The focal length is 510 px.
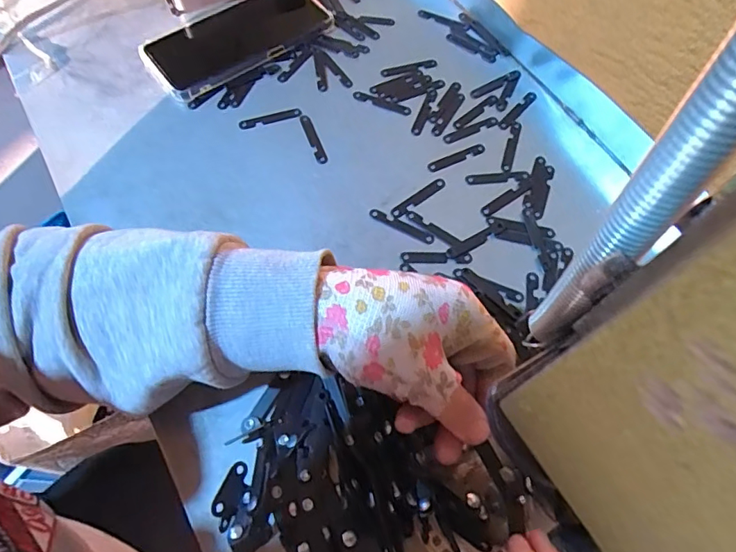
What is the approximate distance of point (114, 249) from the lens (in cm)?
26.8

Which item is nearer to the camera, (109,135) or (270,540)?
(270,540)

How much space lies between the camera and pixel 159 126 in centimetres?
41.8

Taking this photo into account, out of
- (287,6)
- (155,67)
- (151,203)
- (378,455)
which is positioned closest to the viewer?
(378,455)

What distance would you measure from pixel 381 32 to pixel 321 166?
6.48 inches

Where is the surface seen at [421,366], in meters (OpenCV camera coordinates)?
(0.026, 0.043, 0.243)

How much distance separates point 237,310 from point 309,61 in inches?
11.16

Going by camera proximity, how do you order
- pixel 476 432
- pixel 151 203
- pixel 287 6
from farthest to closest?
pixel 287 6, pixel 151 203, pixel 476 432

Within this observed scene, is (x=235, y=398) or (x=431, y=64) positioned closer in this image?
(x=235, y=398)

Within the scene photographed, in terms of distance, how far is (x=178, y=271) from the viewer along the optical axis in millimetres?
253

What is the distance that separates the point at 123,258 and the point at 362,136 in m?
0.223

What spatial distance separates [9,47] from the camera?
0.447 meters

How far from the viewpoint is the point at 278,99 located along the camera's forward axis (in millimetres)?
425

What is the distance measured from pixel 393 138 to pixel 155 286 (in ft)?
0.763

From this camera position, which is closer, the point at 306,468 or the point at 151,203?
the point at 306,468

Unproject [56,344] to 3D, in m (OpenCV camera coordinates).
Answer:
(-0.159, 0.035, 0.261)

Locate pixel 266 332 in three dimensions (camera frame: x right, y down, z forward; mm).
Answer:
(-50, 28, 250)

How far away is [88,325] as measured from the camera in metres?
0.263

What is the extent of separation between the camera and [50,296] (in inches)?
10.28

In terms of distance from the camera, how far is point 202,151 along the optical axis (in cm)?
40.7

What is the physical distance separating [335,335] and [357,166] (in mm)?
195

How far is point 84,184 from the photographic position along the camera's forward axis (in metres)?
0.386

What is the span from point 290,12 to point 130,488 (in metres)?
0.476
